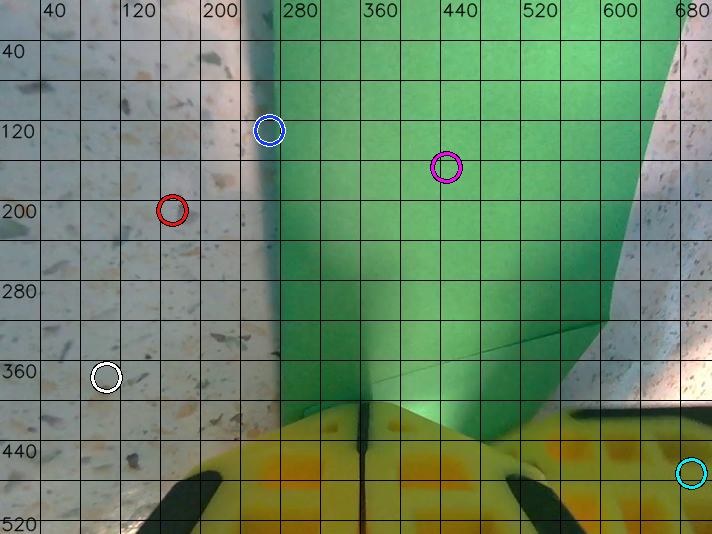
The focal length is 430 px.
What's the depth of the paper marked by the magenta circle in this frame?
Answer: about 8.0 centimeters
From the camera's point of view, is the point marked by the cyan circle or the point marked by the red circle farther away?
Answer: the point marked by the cyan circle
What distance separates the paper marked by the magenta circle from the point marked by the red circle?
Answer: about 4.8 centimeters
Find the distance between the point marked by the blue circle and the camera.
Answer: about 6.5 centimeters
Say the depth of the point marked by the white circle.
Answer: about 6.6 centimeters
